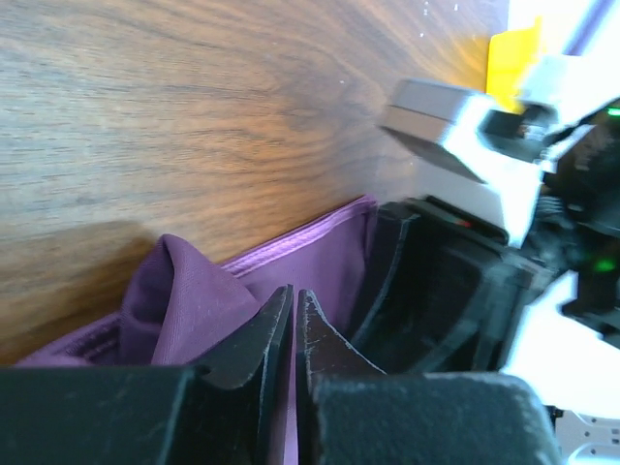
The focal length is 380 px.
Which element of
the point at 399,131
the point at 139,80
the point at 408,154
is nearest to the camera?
the point at 139,80

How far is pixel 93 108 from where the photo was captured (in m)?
0.097

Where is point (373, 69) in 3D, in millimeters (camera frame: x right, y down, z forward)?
(34, -101, 227)

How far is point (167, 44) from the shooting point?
0.112 metres

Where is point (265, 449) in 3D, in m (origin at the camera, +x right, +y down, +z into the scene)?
(-0.008, 0.036, 0.063)

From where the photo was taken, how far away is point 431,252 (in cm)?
17.3

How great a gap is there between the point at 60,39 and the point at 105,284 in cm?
6.2

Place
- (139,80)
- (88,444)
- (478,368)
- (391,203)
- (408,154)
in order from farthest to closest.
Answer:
(408,154) → (391,203) → (478,368) → (139,80) → (88,444)

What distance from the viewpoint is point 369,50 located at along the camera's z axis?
0.220 m

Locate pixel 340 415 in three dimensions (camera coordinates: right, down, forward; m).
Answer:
(0.002, 0.015, 0.031)

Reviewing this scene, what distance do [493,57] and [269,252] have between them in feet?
1.631

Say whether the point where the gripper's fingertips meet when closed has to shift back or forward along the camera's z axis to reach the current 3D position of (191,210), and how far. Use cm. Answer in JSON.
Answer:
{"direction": "back", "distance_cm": 2.2}

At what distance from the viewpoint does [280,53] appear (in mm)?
155

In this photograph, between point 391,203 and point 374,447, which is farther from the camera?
point 391,203

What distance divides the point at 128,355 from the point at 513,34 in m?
0.571

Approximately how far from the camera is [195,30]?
0.120 m

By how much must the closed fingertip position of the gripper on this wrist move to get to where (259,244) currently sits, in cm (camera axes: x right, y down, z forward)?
(-1.5, -2.1, 0.8)

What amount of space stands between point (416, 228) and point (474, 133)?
59 millimetres

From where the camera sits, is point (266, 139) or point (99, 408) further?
point (266, 139)

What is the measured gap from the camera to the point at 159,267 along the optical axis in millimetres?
108

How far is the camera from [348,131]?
20.8 centimetres

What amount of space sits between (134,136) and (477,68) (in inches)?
18.48

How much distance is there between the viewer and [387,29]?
0.237 metres

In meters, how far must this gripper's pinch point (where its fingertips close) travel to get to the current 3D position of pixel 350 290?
0.069

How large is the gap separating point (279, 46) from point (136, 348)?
125mm

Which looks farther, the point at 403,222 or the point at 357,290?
the point at 357,290

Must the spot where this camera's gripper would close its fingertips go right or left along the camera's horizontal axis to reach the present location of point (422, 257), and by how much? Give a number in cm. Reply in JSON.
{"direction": "right", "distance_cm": 5.8}
